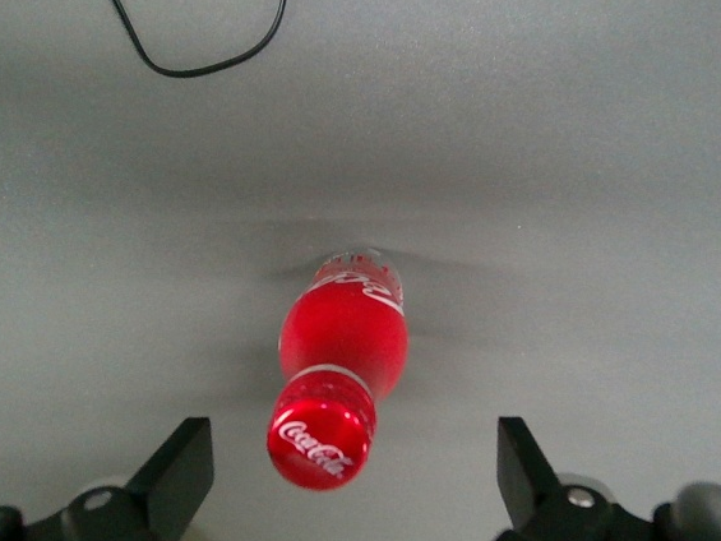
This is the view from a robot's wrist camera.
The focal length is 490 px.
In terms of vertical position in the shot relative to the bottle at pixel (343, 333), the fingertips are further down.
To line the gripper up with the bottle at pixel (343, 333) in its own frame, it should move 0.2 cm to the left and 2.6 cm up.
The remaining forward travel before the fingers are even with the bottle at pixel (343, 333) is 1.4 cm.
